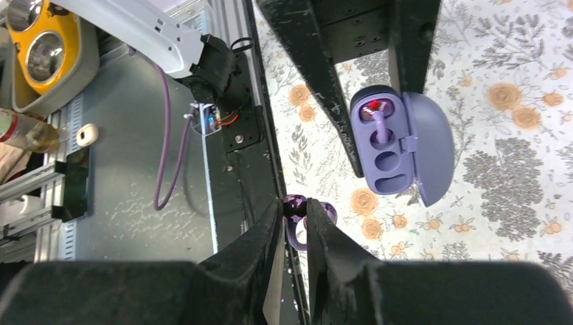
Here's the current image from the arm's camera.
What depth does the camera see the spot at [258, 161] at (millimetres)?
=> Somewhere near 546 millimetres.
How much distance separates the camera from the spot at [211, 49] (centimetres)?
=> That's 47.4 centimetres.
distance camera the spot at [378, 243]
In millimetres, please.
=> 436 millimetres.
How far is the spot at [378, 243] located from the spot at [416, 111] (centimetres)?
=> About 32.7 centimetres.
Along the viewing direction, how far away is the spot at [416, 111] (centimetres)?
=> Around 14.6 centimetres.
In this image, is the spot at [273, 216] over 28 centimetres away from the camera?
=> No.
